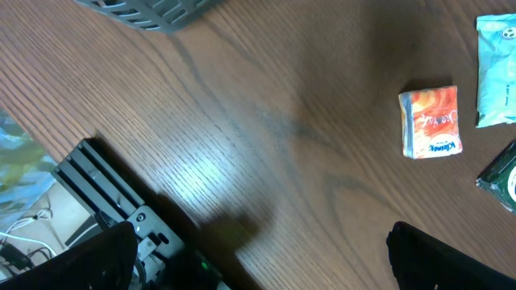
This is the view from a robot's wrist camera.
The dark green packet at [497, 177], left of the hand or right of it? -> The dark green packet at [497, 177]? right.
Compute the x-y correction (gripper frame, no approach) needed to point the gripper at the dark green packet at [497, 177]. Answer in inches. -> The gripper should go 10.3 in to the right and 3.4 in down.
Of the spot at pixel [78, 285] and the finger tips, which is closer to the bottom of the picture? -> The spot at pixel [78, 285] is closer to the bottom edge than the finger tips.
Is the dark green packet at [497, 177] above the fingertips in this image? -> Yes.
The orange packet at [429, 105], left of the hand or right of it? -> The orange packet at [429, 105]? right.
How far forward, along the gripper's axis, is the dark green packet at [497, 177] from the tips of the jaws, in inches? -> 6.8 in or so.
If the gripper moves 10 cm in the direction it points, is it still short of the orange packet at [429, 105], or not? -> Yes
